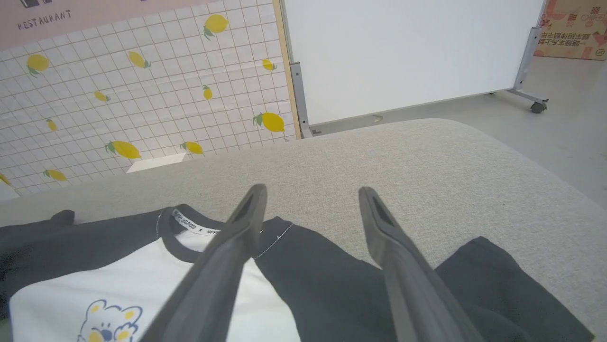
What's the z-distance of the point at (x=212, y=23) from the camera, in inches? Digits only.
28.7
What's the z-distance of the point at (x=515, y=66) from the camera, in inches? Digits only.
43.1
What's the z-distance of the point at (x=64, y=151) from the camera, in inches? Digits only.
35.1
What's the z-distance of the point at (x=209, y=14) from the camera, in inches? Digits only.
28.1
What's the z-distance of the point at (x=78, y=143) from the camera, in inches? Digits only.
34.7
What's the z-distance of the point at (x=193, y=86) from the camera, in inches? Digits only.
32.4
